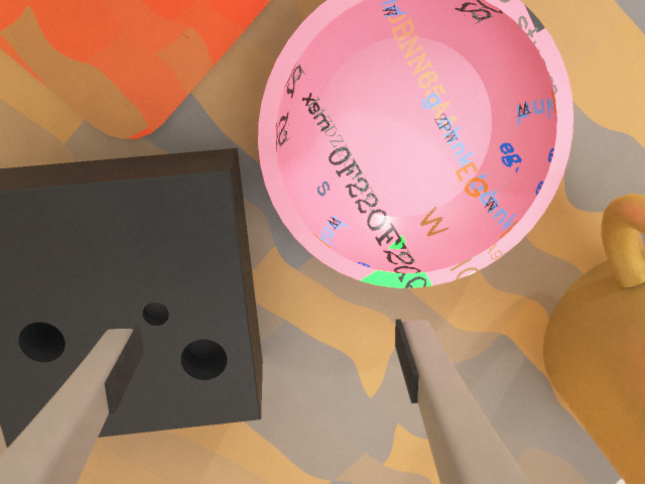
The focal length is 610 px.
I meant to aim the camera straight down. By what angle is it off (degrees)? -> about 19°
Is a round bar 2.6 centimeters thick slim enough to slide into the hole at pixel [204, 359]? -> no
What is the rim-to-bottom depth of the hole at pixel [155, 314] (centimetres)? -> about 0.5 centimeters
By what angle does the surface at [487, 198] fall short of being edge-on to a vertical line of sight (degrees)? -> about 43°
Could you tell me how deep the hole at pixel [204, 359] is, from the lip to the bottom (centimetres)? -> about 1.3 centimeters
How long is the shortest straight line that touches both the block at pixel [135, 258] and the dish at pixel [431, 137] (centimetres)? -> about 0.8 centimeters
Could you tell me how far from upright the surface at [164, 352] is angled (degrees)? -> about 90°
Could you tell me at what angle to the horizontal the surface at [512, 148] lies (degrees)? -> about 46°
